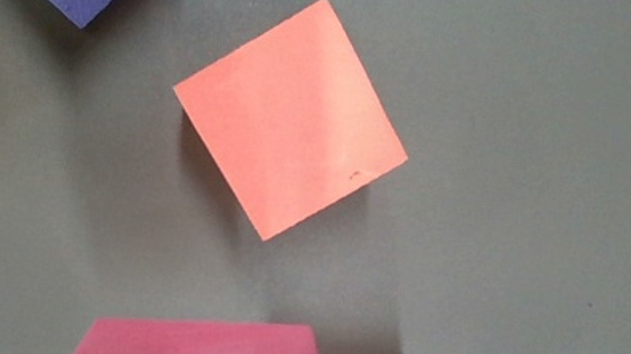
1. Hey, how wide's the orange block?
58 mm
